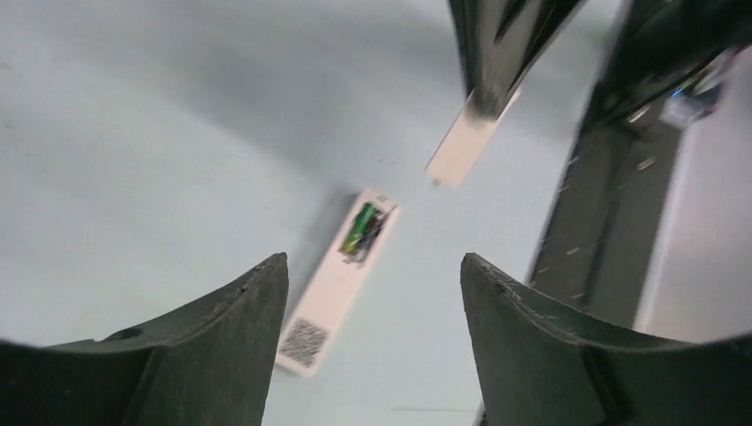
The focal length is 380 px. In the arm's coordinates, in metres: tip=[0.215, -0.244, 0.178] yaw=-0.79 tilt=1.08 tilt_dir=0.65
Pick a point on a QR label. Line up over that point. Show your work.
QR label: pixel (301, 348)
Where the gripper would land: (331, 274)
Error right in the picture ≈ -0.020 m
Error up in the picture ≈ -0.053 m
Picture right, in the arm's axes = (cos(yaw), sin(yaw)) = (cos(-0.79), sin(-0.79)) = (0.704, -0.710)
Picture up, in the arm's axes = (-sin(yaw), cos(yaw)) = (0.710, 0.704)
Move = error right · picture right + error up · picture up = -0.020 · (0.704, -0.710) + (-0.053) · (0.710, 0.704) = (-0.052, -0.023) m
Goal = tip + move = (0.215, -0.244) + (-0.052, -0.023) = (0.163, -0.267) m
Length of the move = √((-0.052)² + (-0.023)²) = 0.057 m
Lined up to begin with (within 0.02 m)? 0.057 ≥ 0.02, so no
